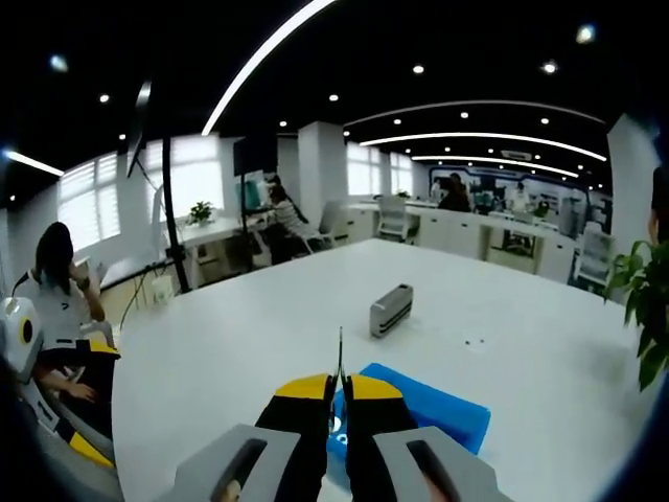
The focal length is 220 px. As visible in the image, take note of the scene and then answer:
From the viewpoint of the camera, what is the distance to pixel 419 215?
2677 millimetres

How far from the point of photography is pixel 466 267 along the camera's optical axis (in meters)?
0.719

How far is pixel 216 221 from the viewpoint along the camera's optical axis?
2.899m

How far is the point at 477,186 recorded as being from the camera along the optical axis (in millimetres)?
4450

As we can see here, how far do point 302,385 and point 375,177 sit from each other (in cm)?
616.1

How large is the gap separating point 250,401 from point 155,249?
582 millimetres

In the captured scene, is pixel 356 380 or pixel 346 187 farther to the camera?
pixel 346 187

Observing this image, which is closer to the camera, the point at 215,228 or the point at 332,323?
the point at 332,323

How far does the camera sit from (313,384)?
0.090 m

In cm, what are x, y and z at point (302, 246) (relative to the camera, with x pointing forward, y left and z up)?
(232.1, 36.7, 23.6)

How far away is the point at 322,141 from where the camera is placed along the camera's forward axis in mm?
3811

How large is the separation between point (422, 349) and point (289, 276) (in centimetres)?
48.1

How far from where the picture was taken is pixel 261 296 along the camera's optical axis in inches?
22.34

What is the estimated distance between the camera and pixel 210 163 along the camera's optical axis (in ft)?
11.750

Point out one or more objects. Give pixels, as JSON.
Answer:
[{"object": "tweezers", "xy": [340, 357]}]

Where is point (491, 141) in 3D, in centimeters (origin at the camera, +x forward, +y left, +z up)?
(366.2, -369.2, 303.4)

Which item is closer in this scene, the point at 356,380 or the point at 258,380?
the point at 356,380

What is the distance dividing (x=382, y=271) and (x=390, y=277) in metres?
0.053
